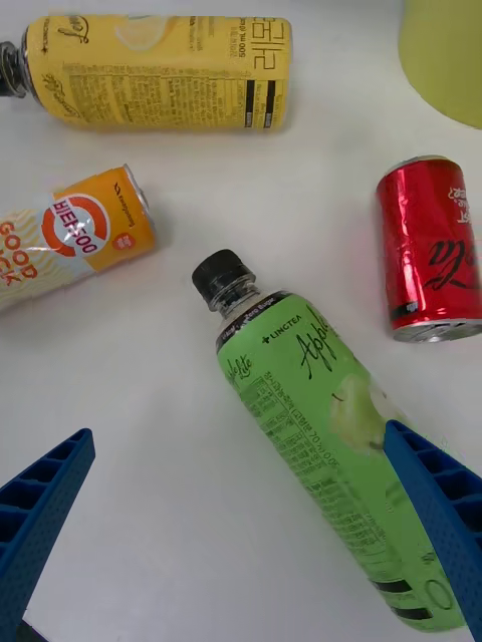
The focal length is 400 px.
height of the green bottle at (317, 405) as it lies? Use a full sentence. As it sits, the green bottle at (317, 405) is 65 mm tall.
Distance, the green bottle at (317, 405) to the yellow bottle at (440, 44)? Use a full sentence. Measured point to point, the green bottle at (317, 405) and the yellow bottle at (440, 44) are 266 mm apart.
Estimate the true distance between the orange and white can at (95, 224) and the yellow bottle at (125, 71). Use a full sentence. Measured point to point, the orange and white can at (95, 224) and the yellow bottle at (125, 71) are 101 mm apart.
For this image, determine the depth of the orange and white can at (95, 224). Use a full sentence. The depth of the orange and white can at (95, 224) is 218 mm.
